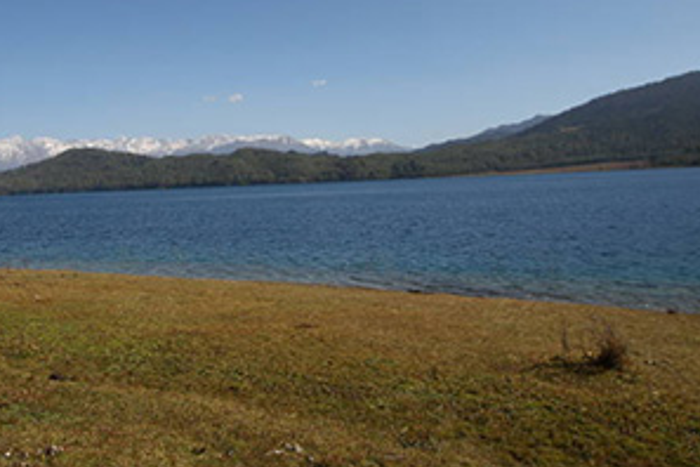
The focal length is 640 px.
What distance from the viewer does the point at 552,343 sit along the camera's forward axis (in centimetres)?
2201

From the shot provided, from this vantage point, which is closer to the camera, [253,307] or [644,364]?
[644,364]

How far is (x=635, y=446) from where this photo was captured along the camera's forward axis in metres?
13.9

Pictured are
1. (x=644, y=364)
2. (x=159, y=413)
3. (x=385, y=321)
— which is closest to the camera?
(x=159, y=413)

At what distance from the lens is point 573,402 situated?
52.8 feet

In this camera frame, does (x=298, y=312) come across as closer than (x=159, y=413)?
No

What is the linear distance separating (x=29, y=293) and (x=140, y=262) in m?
26.7

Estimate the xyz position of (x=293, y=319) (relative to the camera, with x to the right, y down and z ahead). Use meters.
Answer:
(-2.34, 3.18, 24.20)

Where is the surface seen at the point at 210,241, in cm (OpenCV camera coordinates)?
(-1600, 91, 6994)

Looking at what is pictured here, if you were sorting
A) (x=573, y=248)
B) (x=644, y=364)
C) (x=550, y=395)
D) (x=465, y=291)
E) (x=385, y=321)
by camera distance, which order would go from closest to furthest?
1. (x=550, y=395)
2. (x=644, y=364)
3. (x=385, y=321)
4. (x=465, y=291)
5. (x=573, y=248)

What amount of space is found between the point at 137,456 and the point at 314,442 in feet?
10.8

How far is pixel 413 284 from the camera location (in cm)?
4081

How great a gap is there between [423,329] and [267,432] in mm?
11857

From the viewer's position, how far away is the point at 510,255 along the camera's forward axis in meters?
53.5

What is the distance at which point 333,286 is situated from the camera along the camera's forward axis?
38836 mm

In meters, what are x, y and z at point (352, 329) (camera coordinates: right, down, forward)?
(-0.16, 3.26, 22.89)

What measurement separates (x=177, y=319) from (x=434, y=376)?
32.2 feet

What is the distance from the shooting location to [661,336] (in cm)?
2453

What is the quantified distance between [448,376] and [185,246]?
5233 centimetres

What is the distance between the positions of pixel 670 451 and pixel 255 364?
923 cm

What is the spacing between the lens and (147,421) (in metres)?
12.3

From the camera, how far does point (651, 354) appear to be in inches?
835

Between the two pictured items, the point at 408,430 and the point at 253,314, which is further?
the point at 253,314
